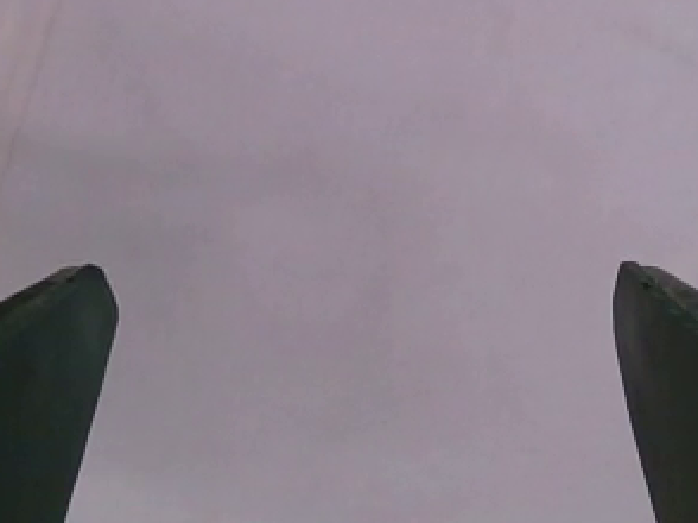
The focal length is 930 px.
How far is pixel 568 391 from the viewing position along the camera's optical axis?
0.312m

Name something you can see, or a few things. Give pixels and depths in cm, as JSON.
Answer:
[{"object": "pink cloth", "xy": [416, 27], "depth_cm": 26.9}]

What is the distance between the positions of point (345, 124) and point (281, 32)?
3.2 cm

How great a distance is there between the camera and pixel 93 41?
0.242m

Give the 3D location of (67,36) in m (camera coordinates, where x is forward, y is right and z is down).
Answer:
(0.239, -0.073, -0.058)

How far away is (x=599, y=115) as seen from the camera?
0.294 m

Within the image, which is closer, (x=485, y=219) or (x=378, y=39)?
(x=378, y=39)

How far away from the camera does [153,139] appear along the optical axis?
252 mm

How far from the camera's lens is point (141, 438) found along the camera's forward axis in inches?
10.56

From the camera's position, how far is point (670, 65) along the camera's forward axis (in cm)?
29.9

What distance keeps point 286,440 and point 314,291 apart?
46mm

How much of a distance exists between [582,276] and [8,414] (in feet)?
0.730

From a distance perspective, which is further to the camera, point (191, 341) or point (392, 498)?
point (392, 498)

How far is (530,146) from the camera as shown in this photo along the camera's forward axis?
0.947 feet

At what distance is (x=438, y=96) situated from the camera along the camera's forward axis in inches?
10.84

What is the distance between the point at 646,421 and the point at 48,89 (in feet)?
0.570

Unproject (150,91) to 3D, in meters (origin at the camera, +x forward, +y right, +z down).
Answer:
(0.249, -0.053, -0.046)

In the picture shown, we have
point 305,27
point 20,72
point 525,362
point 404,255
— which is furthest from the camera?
point 525,362
